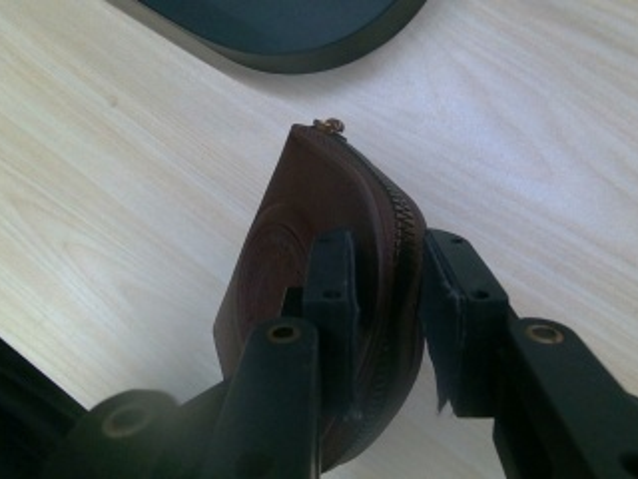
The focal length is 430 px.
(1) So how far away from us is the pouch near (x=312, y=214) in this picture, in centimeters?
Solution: 11.2 cm
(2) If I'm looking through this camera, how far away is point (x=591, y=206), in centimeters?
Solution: 18.4 cm
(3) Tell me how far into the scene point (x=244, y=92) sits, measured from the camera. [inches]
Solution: 8.5 in
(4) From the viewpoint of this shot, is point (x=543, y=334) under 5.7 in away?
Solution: yes
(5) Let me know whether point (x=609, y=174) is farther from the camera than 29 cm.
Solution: no
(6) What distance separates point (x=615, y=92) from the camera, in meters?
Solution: 0.179 m
